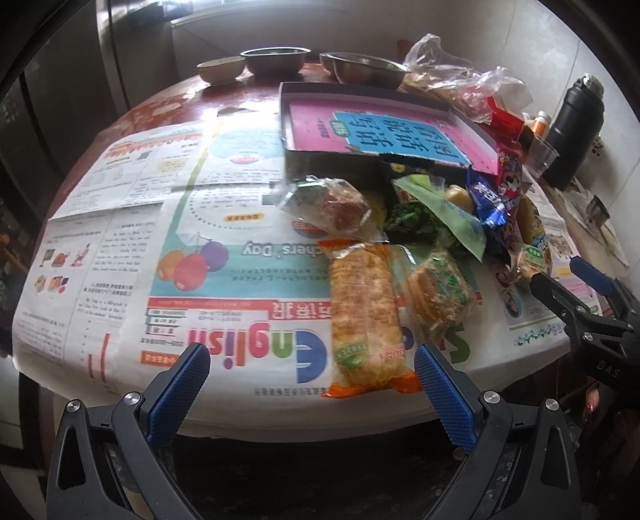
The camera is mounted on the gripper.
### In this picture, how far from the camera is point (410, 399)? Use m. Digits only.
0.125

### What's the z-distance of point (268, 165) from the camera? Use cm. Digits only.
22.3

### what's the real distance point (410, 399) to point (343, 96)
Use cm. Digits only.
39.6

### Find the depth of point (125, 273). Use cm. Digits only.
15.1

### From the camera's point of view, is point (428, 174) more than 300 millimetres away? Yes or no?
no

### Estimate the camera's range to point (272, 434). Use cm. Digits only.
12.1

